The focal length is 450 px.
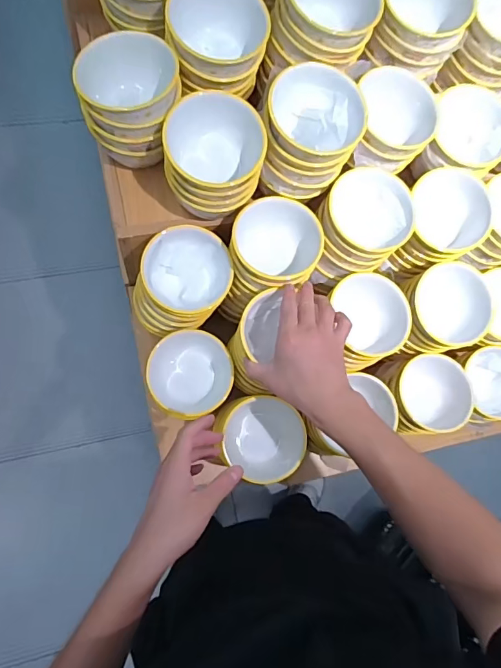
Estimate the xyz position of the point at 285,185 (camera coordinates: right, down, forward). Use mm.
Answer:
(45, -191, 600)

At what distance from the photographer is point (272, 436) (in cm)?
66.2

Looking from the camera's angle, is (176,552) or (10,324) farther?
(10,324)

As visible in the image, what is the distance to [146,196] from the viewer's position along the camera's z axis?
0.62 m

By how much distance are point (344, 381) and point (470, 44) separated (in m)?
0.49

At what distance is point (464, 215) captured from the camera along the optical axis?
2.110 feet

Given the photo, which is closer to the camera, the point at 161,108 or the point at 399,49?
the point at 161,108

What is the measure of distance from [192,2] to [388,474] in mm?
573

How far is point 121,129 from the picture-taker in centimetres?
54.4

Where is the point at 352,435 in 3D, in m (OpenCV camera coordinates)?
(0.110, 0.110, 0.480)

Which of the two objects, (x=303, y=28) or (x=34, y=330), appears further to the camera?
(x=34, y=330)

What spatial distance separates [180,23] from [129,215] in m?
0.23

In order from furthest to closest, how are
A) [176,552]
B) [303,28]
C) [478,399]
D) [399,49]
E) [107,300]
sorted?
[107,300] > [478,399] > [399,49] > [303,28] > [176,552]

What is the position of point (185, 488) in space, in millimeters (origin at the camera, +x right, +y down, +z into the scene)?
(-65, 155, 440)

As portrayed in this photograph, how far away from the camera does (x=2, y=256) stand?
167.8cm

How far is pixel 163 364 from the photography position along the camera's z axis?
0.65 meters

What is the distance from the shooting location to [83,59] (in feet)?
1.73

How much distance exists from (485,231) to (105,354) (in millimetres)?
1195

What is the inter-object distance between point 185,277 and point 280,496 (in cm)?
117.1

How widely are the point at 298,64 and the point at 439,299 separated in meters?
0.35

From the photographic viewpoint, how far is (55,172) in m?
1.70

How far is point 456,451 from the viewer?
6.602 feet

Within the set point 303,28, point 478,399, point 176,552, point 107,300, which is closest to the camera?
point 176,552
